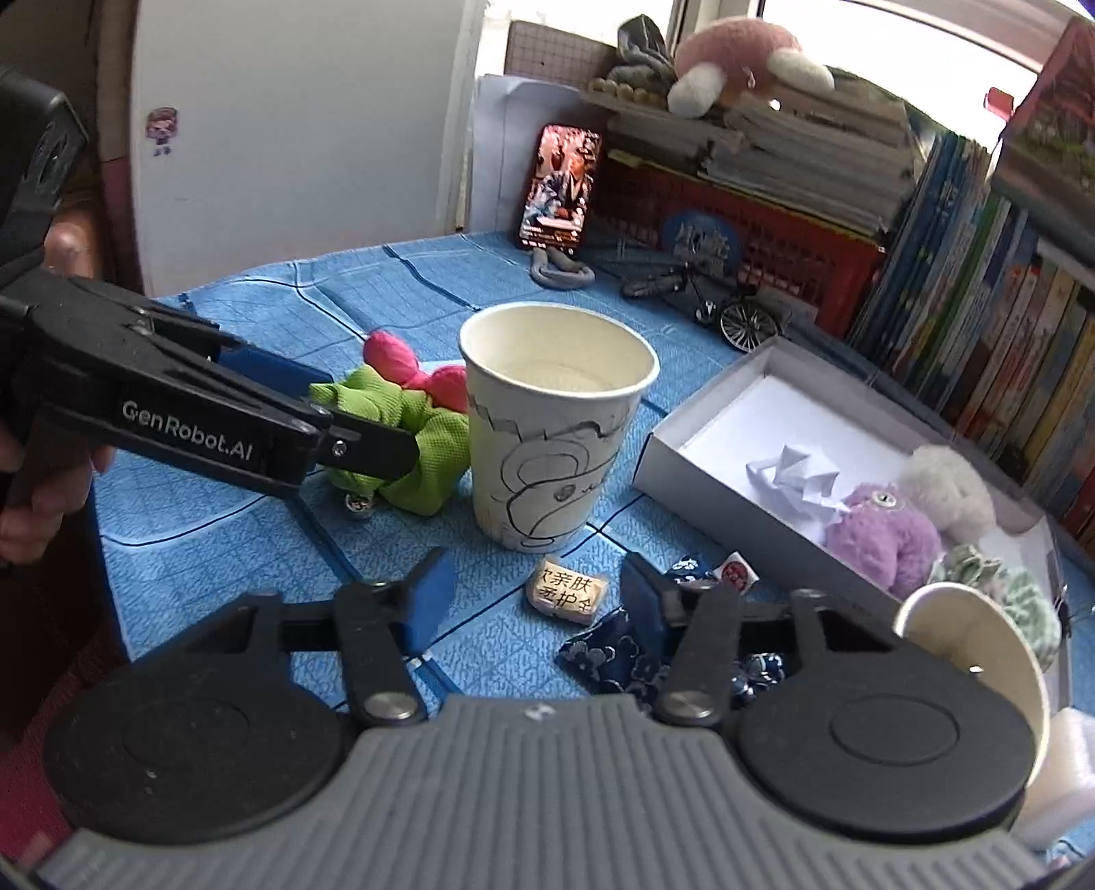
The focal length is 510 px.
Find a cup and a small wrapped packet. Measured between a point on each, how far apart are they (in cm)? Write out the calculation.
Cup: pixel (554, 438), depth ≈ 18.0 cm
Small wrapped packet: pixel (567, 592), depth ≈ 19.8 cm
Offset across the image ≈ 6.2 cm
Depth offset = 19.8 - 18.0 = 1.8 cm
Distance = sqrt(offset across the image^2 + depth offset^2) = sqrt(6.2^2 + 1.8^2) = 6.5 cm
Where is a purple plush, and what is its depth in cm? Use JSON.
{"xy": [883, 540], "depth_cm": 21.7}
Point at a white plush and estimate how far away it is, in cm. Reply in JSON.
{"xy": [947, 486], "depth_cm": 26.4}
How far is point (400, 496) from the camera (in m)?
0.229
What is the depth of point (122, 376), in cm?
8.4
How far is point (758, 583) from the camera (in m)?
0.225
